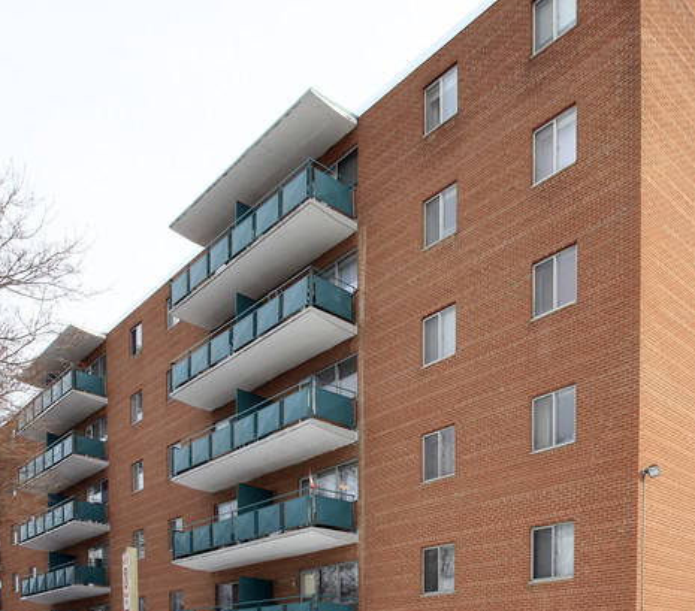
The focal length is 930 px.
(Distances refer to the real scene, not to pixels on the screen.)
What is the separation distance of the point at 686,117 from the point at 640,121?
244cm

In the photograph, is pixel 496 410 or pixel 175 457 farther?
pixel 175 457

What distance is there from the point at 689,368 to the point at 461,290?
5.53 metres

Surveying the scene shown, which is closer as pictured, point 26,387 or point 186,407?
point 26,387

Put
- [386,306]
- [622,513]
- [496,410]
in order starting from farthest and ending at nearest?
[386,306] > [496,410] > [622,513]

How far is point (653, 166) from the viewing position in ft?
61.3

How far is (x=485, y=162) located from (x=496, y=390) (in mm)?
5520

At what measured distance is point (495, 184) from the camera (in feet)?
70.9

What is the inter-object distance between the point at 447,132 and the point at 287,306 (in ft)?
21.8

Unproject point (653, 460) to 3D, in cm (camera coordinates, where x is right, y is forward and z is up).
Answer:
(593, 1768, -301)

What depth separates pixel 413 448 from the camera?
22581 millimetres

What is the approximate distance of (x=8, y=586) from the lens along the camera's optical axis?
190 feet

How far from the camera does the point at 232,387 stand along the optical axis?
3160cm

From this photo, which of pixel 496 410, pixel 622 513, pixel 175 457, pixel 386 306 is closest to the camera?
pixel 622 513

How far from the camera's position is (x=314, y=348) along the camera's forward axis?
27.0 m

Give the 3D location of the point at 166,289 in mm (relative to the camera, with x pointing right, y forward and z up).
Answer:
(-7357, 38978, 674)

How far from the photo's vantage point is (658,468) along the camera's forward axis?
1731 centimetres

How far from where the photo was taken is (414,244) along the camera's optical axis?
78.0 ft

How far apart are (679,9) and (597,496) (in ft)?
36.0

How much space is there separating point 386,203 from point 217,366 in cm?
835

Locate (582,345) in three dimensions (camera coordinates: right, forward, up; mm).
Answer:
(4787, 18758, -821)

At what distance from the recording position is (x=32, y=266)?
47.5ft

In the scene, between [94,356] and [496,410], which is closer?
[496,410]
